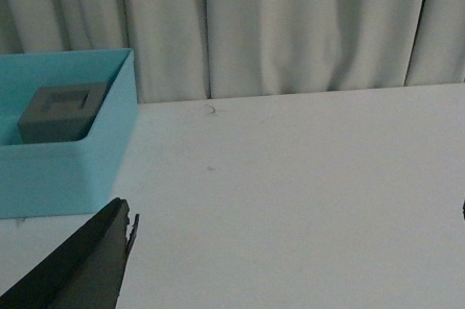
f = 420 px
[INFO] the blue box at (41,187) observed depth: 43.3 cm
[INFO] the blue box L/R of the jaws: left
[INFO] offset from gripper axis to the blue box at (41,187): 22.4 cm to the left, 21.9 cm down
